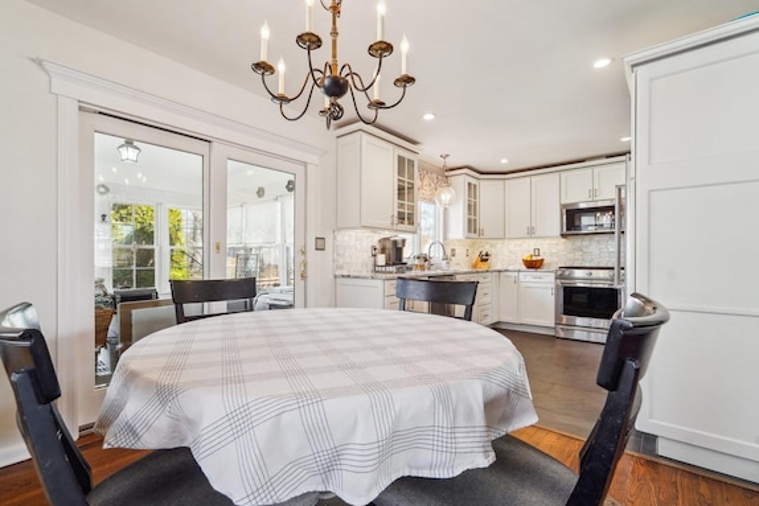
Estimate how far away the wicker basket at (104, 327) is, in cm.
225.4
